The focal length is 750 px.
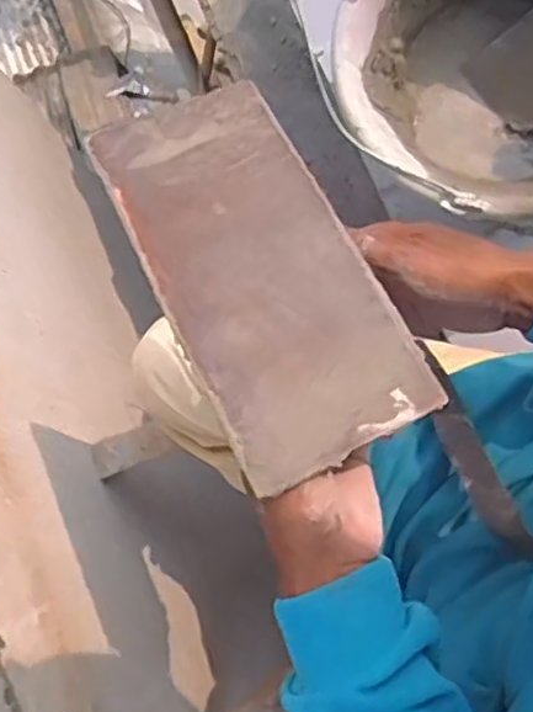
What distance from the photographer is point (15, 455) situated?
0.654m

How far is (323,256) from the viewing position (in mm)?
385

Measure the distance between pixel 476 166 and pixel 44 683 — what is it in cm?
50.5

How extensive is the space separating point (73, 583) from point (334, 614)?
374mm

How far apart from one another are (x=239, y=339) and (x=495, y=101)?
1.227 feet

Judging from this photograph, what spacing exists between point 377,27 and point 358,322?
0.301 m

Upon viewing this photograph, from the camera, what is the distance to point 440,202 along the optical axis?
519 millimetres

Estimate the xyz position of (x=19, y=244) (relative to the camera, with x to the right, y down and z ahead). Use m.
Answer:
(-0.276, -0.128, 0.874)

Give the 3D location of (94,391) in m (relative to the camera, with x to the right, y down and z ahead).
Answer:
(-0.200, 0.039, 0.914)

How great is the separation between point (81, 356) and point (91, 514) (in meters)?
0.196

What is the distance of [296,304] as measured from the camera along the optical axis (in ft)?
1.232

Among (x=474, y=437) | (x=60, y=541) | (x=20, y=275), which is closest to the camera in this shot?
(x=474, y=437)

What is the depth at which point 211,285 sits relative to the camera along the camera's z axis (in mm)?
378

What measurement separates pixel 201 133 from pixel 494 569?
1.020ft

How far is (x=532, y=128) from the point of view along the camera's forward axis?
0.598m

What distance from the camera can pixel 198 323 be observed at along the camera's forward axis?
372mm

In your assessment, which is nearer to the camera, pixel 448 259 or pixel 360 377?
pixel 360 377

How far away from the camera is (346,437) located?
1.159 ft

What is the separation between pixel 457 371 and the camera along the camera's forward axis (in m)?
0.559

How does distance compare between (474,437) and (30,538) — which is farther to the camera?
(30,538)

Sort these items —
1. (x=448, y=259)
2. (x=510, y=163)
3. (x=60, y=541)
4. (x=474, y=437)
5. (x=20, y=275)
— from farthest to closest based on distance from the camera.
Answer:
(x=20, y=275) > (x=60, y=541) > (x=510, y=163) > (x=474, y=437) > (x=448, y=259)

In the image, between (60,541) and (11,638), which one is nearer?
(11,638)

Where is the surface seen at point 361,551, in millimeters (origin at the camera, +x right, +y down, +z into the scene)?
(48, 96, 377)
